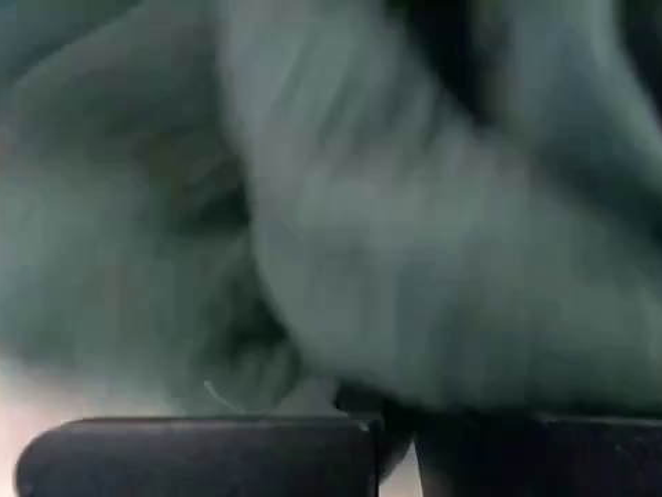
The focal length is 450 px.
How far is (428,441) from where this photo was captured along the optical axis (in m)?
0.07

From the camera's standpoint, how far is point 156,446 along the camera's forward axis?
0.112 feet

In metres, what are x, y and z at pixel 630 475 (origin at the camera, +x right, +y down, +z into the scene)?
(0.024, 0.018, 0.034)

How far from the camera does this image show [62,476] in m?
0.04

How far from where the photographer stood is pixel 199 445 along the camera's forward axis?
0.03m

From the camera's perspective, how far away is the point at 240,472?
1.37 inches

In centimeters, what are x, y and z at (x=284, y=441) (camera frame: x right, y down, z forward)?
(-0.3, 1.5, 3.4)

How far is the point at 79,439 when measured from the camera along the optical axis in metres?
0.03

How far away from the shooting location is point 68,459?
35 mm

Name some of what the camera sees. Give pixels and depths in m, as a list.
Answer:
- cloth (362, 380): 0.069 m

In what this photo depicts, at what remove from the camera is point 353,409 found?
60 millimetres
